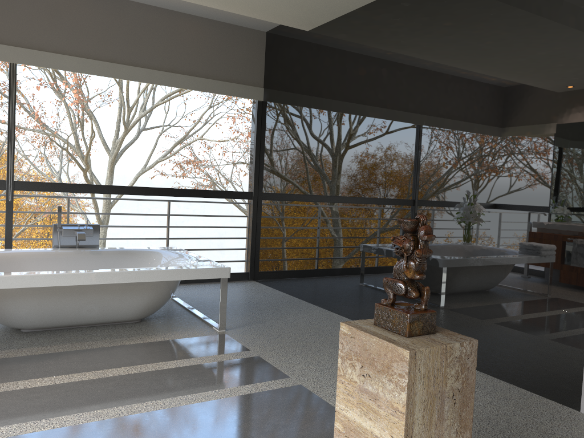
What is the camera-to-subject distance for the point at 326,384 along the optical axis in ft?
9.74

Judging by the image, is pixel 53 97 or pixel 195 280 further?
pixel 53 97

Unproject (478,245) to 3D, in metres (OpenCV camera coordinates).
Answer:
(1.24, 0.21, 3.36)

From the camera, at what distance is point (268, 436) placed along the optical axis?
2.32 metres

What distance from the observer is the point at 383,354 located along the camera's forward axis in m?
1.50

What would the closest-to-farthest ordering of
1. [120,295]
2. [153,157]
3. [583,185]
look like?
1. [583,185]
2. [120,295]
3. [153,157]

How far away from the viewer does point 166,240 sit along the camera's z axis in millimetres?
8831

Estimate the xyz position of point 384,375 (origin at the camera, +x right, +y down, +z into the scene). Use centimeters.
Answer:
(27, 48, 150)

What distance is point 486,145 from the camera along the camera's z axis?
10.9 ft

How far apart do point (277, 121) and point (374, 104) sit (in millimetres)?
1698

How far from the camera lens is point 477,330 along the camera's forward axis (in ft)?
11.0

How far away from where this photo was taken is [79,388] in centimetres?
273

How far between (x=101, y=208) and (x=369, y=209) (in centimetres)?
402

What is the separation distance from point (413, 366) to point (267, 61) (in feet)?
16.8

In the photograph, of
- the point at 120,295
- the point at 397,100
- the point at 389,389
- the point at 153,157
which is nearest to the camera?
the point at 389,389

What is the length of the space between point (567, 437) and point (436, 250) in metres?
1.50

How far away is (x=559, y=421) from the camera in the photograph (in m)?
2.63

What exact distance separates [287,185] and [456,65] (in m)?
2.44

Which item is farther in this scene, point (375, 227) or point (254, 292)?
point (254, 292)

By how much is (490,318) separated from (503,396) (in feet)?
1.69

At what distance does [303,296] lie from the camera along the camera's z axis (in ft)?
17.1

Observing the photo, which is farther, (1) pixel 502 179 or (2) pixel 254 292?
(2) pixel 254 292

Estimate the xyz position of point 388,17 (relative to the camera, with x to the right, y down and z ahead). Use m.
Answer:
(0.79, -1.62, 4.18)
